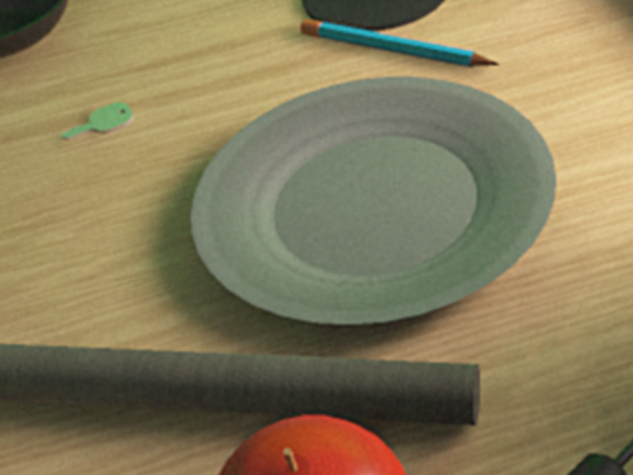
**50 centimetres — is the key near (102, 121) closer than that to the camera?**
No.

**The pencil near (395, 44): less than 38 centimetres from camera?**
No.

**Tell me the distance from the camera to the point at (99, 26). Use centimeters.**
Close to 69.2 centimetres.

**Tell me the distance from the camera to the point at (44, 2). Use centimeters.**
Somewhere near 71.0 centimetres.

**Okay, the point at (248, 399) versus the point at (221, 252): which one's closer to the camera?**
The point at (248, 399) is closest.

